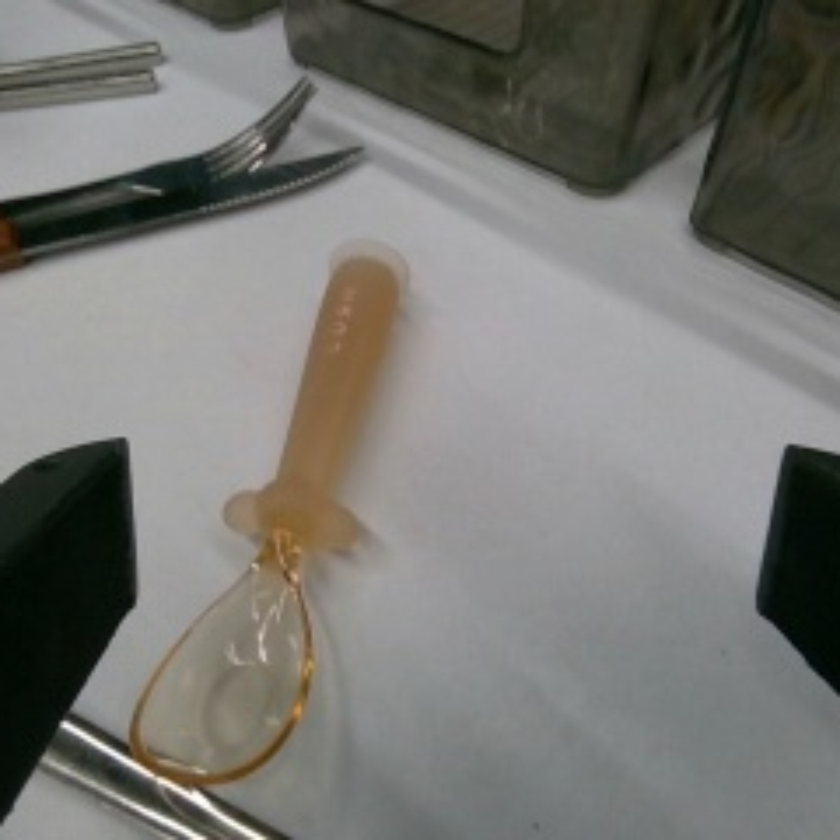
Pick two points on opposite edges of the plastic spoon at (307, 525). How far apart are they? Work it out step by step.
Physical span ≈ 2.5 cm
Edges: (240, 496), (352, 545)
Span in pixels = √((352 − 240)² + (545 − 496)²) = 122 px
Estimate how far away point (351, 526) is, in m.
0.155
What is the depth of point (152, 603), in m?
0.148
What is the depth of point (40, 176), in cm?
25.3
